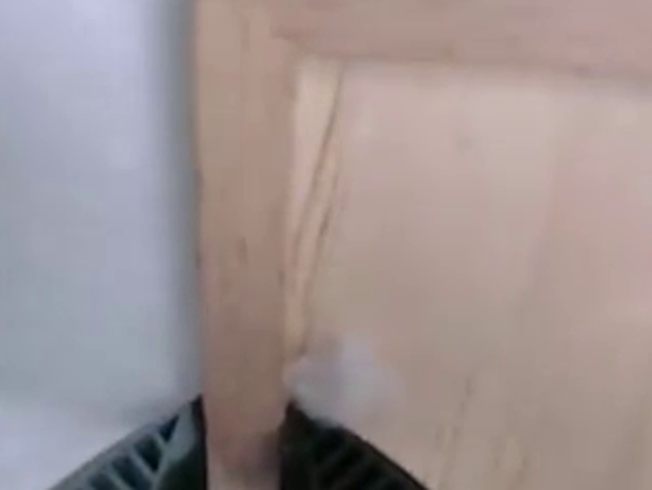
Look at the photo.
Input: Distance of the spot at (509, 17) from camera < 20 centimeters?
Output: Yes.
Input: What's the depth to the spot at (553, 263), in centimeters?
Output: Roughly 11.3 centimeters.
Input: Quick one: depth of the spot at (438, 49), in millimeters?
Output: That's 94 millimeters.
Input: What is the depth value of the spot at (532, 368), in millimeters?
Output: 121 millimeters, roughly.
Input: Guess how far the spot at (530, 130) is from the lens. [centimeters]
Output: About 10.4 centimeters.
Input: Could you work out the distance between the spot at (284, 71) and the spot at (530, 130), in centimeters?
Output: The distance is about 2.8 centimeters.
